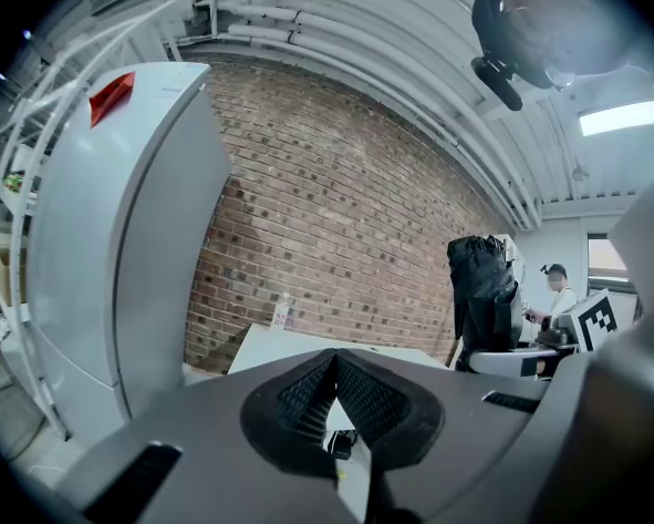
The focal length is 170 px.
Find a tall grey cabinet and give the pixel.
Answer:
[122,229]

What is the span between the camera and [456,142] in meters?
1.051

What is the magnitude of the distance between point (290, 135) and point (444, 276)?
1.503 meters

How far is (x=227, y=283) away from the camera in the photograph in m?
0.784

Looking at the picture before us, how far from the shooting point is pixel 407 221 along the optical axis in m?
1.075

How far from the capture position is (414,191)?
109.2 centimetres

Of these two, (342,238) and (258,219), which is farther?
(342,238)

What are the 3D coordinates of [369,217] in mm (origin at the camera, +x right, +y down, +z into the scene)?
(257, -273, 991)

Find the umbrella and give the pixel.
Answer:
(483, 291)

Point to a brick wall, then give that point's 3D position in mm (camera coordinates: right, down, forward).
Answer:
[341, 218], at (82, -249, 942)

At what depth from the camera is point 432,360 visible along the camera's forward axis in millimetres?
915

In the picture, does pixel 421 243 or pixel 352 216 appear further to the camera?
pixel 421 243

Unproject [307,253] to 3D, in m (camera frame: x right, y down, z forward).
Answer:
(-0.107, -0.048, 0.895)

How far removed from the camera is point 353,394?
80mm

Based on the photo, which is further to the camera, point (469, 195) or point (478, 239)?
point (469, 195)

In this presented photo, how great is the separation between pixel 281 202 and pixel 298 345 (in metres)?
0.733

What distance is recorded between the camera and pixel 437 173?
3.838 ft

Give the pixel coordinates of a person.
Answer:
(553, 291)

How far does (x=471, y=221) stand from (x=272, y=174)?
1795mm

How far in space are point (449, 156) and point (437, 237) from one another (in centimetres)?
87.7

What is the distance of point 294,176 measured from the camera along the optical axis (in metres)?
0.864
